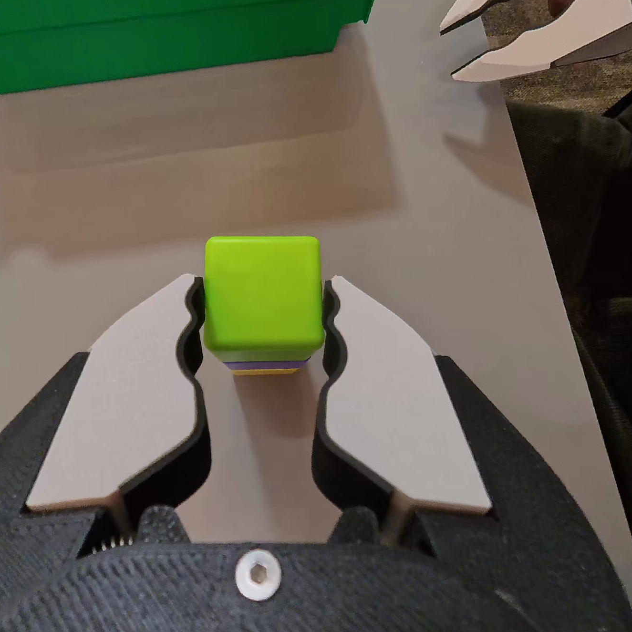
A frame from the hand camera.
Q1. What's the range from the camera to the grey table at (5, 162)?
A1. The grey table at (5, 162) is at a depth of 250 millimeters.

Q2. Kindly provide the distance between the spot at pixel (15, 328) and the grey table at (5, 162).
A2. The real-world distance between the spot at pixel (15, 328) and the grey table at (5, 162) is approximately 125 millimeters.

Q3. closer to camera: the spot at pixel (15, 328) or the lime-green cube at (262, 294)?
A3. Looking at the spot at pixel (15, 328) and the lime-green cube at (262, 294), what sits nearer the lens is the lime-green cube at (262, 294).

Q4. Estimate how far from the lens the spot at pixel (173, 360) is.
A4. From the look of it, the spot at pixel (173, 360) is 87 millimeters from the camera.

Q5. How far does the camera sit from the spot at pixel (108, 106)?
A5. Looking through the camera, the spot at pixel (108, 106) is about 272 millimeters away.

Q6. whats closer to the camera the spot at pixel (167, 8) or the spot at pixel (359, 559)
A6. In this photo, of the spot at pixel (167, 8) and the spot at pixel (359, 559), the one closer to the camera is the spot at pixel (359, 559).

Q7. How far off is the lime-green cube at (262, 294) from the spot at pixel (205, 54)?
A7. The 3D distance between the spot at pixel (205, 54) and the lime-green cube at (262, 294) comes to 249 millimeters.

